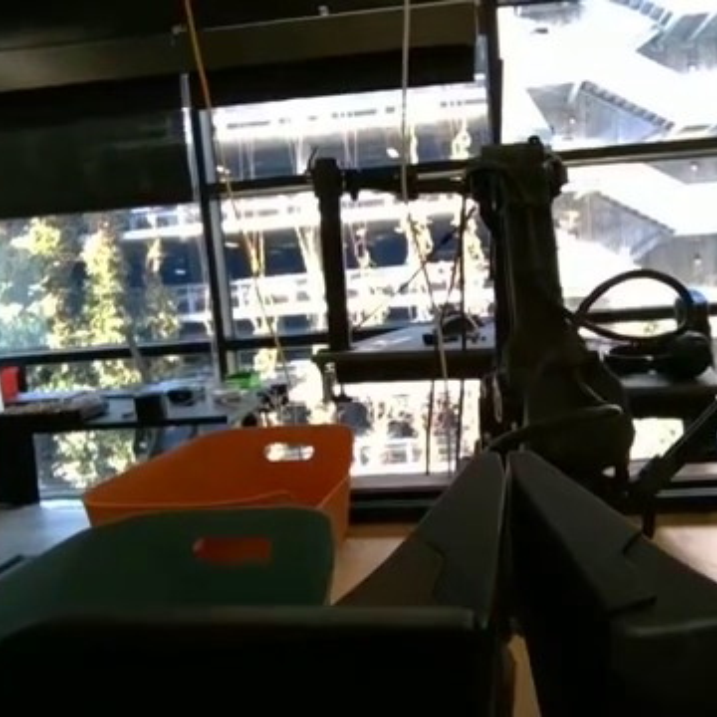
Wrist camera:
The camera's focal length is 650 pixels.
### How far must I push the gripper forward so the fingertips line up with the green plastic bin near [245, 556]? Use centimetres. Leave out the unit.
30.2

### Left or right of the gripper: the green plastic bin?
left

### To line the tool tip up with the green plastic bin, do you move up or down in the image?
down

